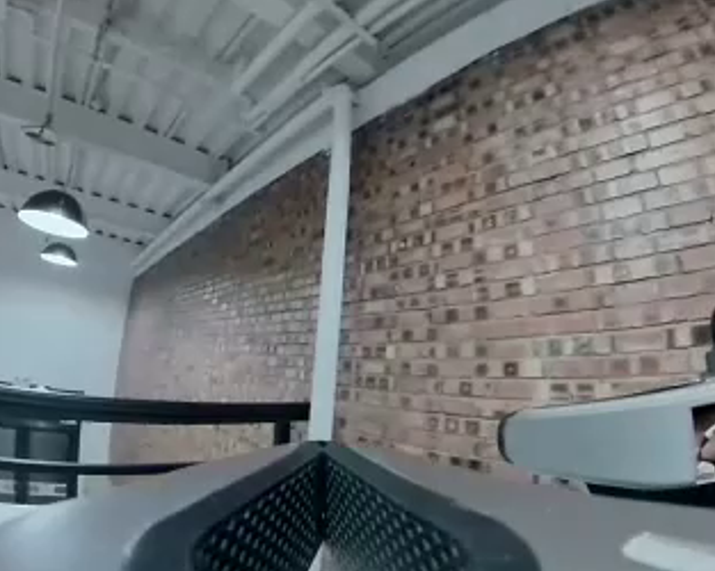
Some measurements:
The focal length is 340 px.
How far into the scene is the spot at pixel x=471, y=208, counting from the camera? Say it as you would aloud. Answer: one hundred nineteen centimetres
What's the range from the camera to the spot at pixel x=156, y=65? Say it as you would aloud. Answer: one hundred eighty-four centimetres
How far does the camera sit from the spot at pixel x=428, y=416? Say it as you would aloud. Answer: one hundred fourteen centimetres
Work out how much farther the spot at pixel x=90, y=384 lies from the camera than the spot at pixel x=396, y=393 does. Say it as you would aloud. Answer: two hundred eighty-nine centimetres
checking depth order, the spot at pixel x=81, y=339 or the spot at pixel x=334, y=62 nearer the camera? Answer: the spot at pixel x=334, y=62
